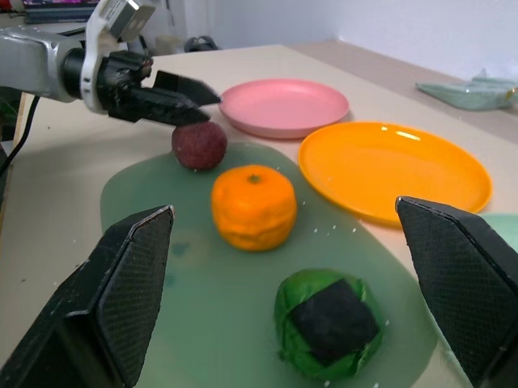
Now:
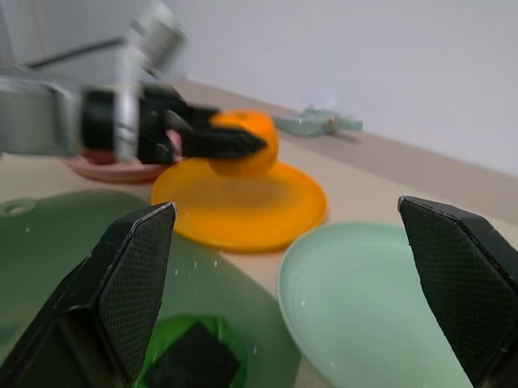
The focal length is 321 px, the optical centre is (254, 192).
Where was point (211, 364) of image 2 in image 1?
[352, 320]
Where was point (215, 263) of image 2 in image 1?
[354, 229]
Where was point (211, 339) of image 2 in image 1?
[354, 297]
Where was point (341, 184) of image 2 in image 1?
[512, 171]
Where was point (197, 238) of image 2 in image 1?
[339, 202]
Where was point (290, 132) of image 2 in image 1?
[450, 104]
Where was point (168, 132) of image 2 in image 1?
moved
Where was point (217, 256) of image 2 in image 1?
[356, 223]
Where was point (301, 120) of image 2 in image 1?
[468, 91]
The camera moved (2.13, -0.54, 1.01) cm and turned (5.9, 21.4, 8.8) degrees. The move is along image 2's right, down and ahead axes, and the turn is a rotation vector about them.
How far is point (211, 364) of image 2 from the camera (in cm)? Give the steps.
Same point in image 1: (352, 320)
Lens distortion: small
With the camera's turn undone = (352, 320) rotated by (-5.9, -21.4, -8.8) degrees = (252, 345)
Shift in x = 252 − 211 = 41 px
Pixels from centre = 252 − 254 = -2 px
Depth = (focal length × move right − pixels from centre × move ahead) ÷ shift = (321 × 2.13 − (-2) × 1.01) ÷ 41 = (683.73 − (-2.02)) ÷ 41 = 685.75 ÷ 41 = 16.7 cm
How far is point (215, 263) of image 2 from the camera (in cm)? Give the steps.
Same point in image 1: (354, 229)
Lens distortion: small
With the camera's turn undone = (354, 229) rotated by (-5.9, -21.4, -8.8) degrees = (239, 254)
Shift in x = 239 − 215 = 24 px
Pixels from centre = 239 − 254 = -15 px
Depth = (focal length × move right − pixels from centre × move ahead) ÷ shift = (321 × 2.13 − (-15) × 1.01) ÷ 24 = (683.73 − (-15.15)) ÷ 24 = 698.88 ÷ 24 = 29.1 cm
